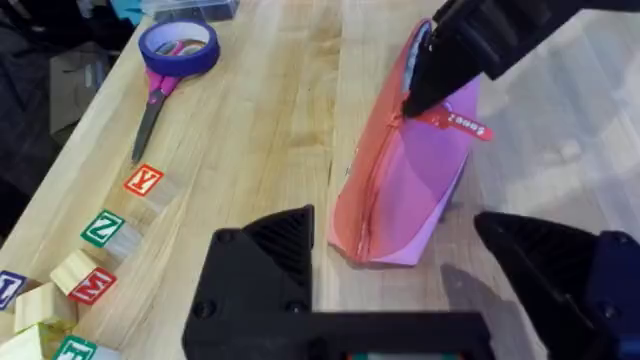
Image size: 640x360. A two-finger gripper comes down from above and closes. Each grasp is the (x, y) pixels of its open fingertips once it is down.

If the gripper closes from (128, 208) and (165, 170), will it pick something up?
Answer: Yes

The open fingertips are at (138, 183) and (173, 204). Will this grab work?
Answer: Yes

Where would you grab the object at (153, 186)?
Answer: [[133, 213], [174, 173]]

